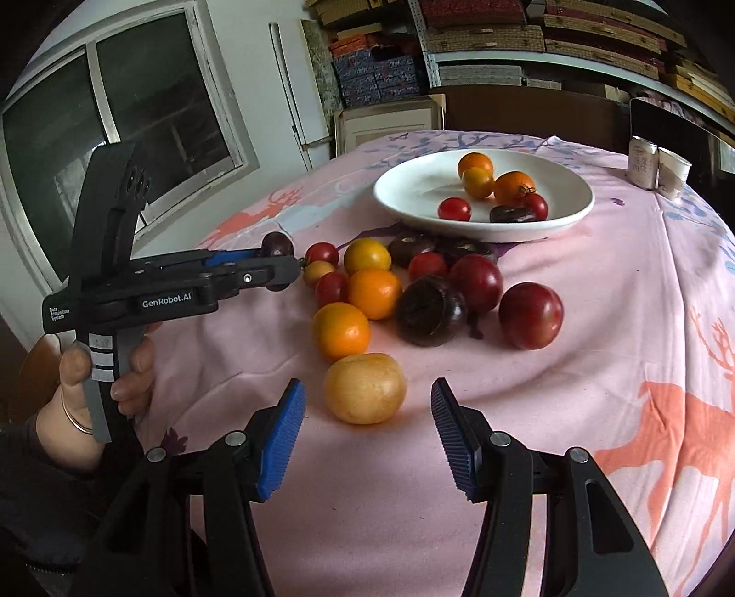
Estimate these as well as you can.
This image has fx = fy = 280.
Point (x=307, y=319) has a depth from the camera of 0.215 meters.
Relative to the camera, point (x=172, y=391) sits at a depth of 0.175 meters.
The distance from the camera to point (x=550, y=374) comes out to 0.133 meters.
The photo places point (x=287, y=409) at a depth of 0.095 meters.
